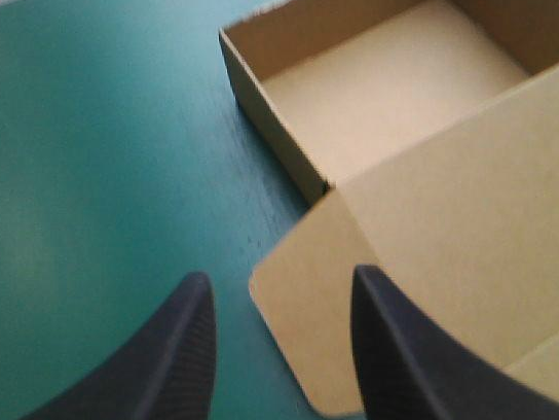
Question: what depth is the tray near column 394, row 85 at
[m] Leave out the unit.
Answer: 0.527

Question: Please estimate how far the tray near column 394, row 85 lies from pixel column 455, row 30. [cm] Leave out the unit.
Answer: 10.2

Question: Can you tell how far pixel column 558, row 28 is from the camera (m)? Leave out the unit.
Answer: 0.460

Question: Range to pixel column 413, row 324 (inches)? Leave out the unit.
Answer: 3.6

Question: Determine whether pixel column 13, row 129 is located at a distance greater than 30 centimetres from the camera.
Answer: yes

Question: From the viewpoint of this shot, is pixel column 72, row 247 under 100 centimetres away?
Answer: yes

